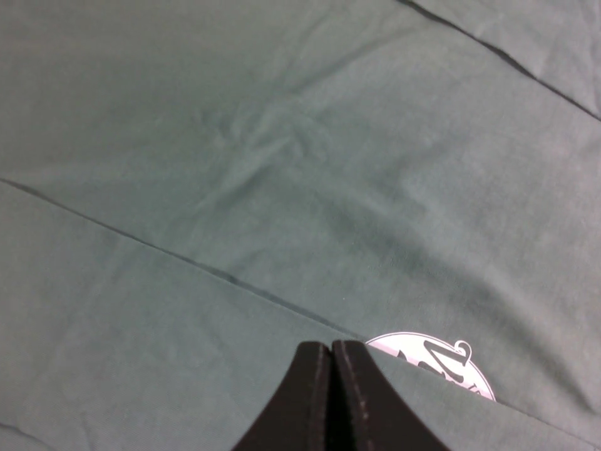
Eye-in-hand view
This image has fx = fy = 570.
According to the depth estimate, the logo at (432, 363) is 277 mm from the camera.
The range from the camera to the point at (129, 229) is 302 mm.
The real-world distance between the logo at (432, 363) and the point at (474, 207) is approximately 90 mm.
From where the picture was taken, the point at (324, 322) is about 285 mm away.
